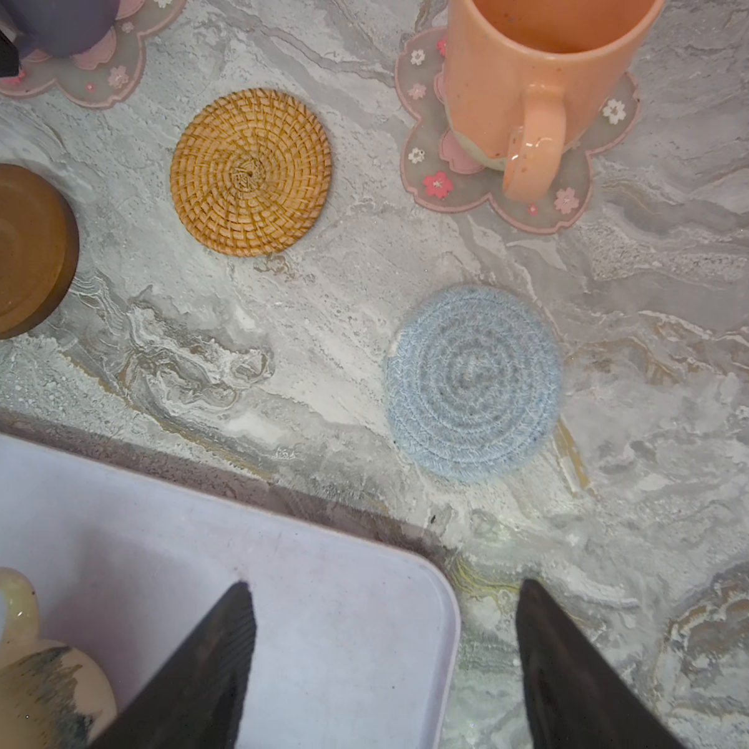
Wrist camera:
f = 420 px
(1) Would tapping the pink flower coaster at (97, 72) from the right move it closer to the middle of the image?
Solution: no
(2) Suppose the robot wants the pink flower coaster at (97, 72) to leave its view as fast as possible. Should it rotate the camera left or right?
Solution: right
